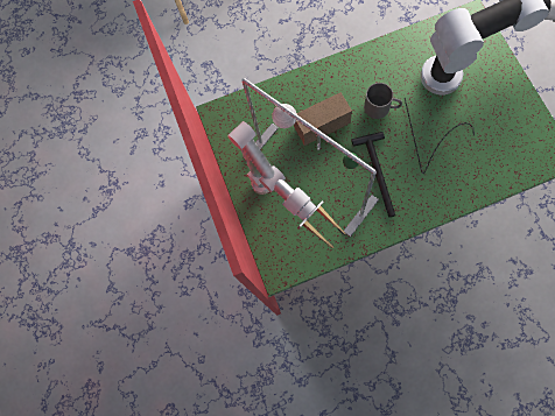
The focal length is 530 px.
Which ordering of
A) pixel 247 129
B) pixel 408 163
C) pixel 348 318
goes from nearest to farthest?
pixel 247 129 → pixel 408 163 → pixel 348 318

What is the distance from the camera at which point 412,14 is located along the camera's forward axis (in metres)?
2.606

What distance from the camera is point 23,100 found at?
2636mm

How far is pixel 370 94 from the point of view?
181.6 cm

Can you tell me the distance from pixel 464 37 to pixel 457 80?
0.281 metres

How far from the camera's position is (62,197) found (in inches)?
97.75

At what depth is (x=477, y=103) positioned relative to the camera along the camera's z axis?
1.806 m

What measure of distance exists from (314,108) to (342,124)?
0.396 ft

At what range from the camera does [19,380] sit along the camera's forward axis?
89.62 inches

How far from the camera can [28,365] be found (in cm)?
229.0

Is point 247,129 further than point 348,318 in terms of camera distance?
No

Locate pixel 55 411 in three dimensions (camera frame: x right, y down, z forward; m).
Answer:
(-0.912, 0.839, 2.231)

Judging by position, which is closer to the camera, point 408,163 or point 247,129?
point 247,129

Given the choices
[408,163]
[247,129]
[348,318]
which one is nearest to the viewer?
[247,129]

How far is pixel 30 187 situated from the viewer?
8.232ft

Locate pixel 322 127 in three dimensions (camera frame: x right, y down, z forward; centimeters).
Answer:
(15.0, -26.8, 173.8)

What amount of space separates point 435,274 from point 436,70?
3.010 ft

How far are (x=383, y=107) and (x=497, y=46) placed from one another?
52.4 centimetres

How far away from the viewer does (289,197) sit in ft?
4.853

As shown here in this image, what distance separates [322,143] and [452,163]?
0.448 metres

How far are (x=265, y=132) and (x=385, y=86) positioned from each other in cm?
43.9

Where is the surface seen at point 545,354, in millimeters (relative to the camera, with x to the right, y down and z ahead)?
(1097, 602, 2136)
